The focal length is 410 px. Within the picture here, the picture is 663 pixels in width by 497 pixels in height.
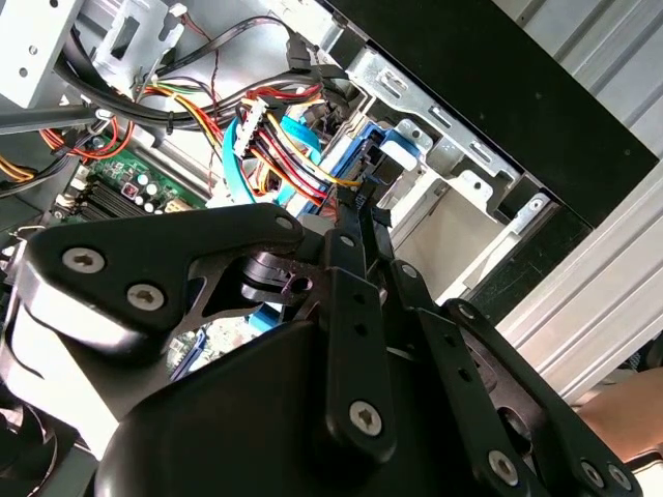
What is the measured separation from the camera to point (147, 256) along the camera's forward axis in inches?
3.08

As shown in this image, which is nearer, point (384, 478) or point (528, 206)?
point (384, 478)

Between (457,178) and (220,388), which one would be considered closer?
(220,388)

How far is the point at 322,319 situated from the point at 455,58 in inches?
4.59

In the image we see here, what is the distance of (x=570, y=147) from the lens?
0.528 ft

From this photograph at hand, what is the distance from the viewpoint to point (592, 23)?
30.3 centimetres

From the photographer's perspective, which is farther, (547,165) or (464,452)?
(547,165)

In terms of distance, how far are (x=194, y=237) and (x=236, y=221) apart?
15 millimetres

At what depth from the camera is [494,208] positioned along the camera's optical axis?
0.18 metres

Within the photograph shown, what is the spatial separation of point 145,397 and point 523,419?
0.272 feet

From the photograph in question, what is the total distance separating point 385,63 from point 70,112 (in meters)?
0.22

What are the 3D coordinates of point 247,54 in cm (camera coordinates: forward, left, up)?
(30.6, 6.2, 14.4)

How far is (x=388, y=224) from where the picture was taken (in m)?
0.15

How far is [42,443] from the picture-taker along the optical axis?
0.34 m

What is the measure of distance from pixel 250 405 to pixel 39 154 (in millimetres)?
362

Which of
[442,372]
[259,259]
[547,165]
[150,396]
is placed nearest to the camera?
[150,396]

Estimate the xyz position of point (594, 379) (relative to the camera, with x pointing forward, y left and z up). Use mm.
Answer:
(414, -270, -136)

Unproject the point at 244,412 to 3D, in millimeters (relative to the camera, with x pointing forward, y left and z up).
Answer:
(64, 13, -26)

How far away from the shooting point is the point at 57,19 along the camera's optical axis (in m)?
0.16

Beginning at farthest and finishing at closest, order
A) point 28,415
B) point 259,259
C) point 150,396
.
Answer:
point 28,415 → point 259,259 → point 150,396

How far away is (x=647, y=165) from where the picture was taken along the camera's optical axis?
0.535 feet

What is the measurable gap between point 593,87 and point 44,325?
384mm

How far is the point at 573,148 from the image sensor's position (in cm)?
16.1
